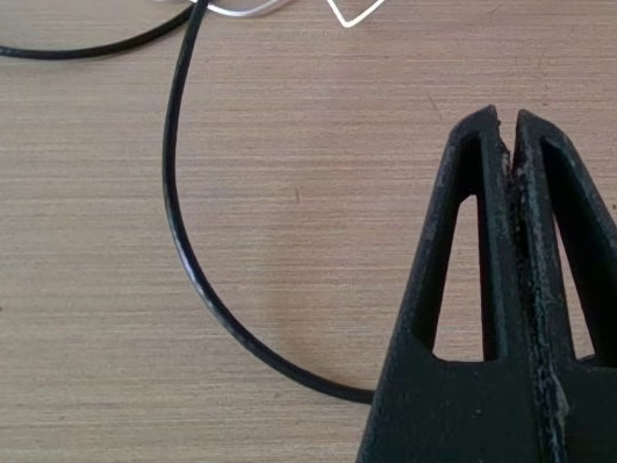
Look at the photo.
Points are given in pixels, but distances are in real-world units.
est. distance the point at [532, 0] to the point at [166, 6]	0.218 m
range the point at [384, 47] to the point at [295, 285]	0.157 m
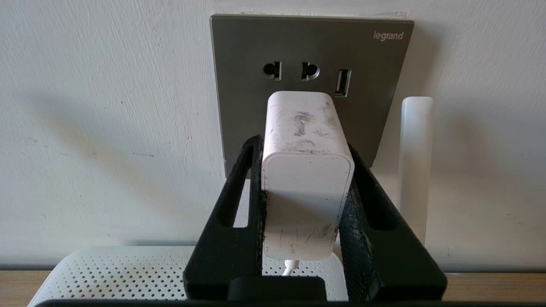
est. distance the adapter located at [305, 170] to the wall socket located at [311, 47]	0.064 m
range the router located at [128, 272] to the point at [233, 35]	0.173 m
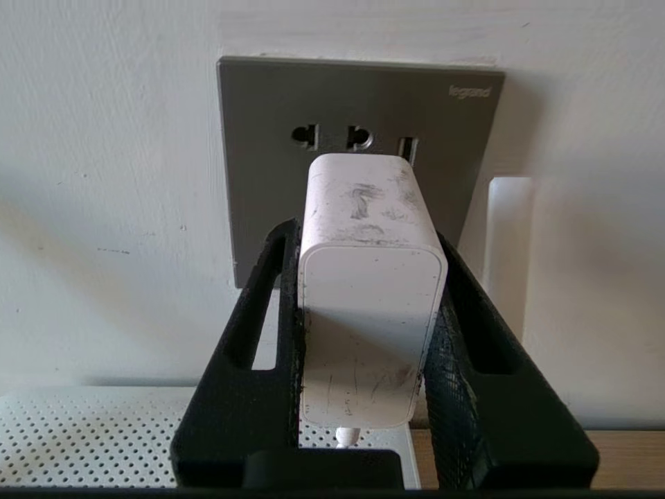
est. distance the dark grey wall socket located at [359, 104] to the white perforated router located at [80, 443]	0.189 m
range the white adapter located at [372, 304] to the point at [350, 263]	0.012 m
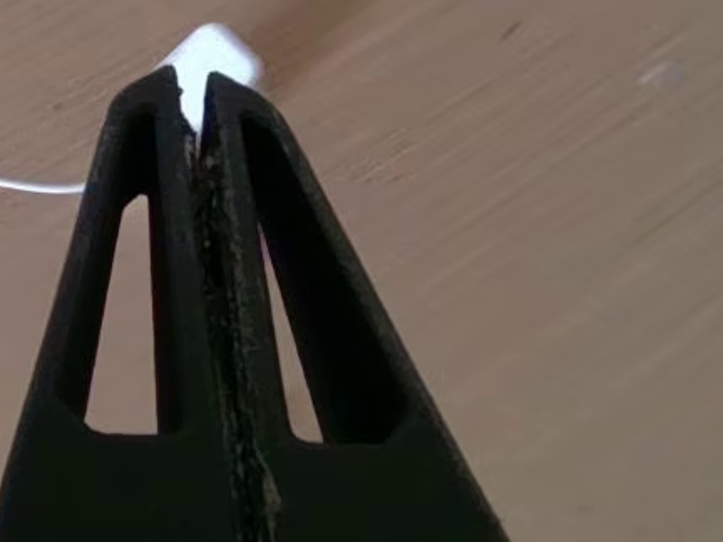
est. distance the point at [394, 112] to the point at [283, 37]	0.056 m
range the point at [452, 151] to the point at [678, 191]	0.092 m
